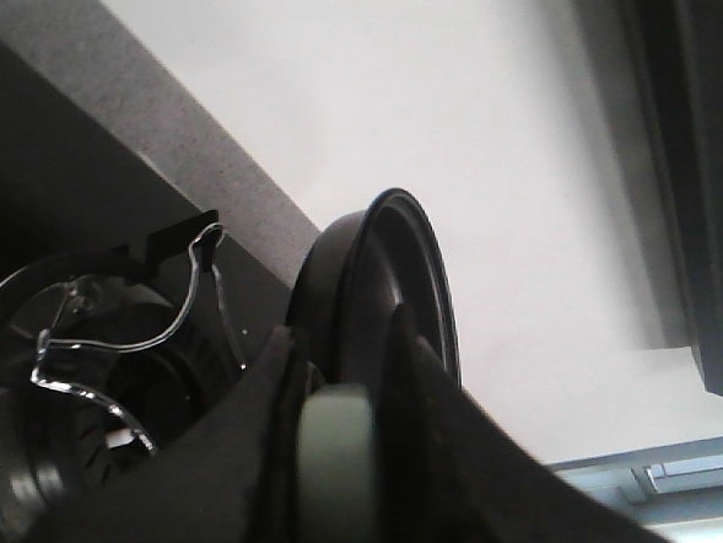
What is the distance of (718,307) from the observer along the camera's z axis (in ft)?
1.967

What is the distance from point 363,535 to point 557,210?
52.9cm

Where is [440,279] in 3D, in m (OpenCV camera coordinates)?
(0.038, 0.004, 0.289)

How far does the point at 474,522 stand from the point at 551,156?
19.46 inches

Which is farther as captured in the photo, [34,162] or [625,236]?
[625,236]

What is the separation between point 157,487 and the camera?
0.064 m

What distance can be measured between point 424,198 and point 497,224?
83 mm

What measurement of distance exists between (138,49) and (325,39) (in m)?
0.136

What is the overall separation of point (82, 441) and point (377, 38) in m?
0.320

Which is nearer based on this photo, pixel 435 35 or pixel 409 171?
pixel 435 35

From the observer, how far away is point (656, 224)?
1.935 ft

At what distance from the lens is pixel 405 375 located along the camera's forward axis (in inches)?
4.23

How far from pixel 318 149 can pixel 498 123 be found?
154mm

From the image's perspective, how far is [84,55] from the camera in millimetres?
375

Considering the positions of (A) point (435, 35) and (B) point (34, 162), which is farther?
(A) point (435, 35)

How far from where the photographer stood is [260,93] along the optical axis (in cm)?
47.0

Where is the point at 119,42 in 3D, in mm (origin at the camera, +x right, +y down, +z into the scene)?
(-168, -159, 411)

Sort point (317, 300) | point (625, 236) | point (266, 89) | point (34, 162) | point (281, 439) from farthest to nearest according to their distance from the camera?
1. point (625, 236)
2. point (266, 89)
3. point (34, 162)
4. point (317, 300)
5. point (281, 439)

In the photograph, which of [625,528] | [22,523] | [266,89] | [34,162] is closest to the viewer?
[625,528]

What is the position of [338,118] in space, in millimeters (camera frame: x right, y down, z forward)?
(-19, -126, 490)

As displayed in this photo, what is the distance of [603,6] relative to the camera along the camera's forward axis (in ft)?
1.313

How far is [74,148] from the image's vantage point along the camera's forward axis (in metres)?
0.344

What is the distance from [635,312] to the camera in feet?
2.400
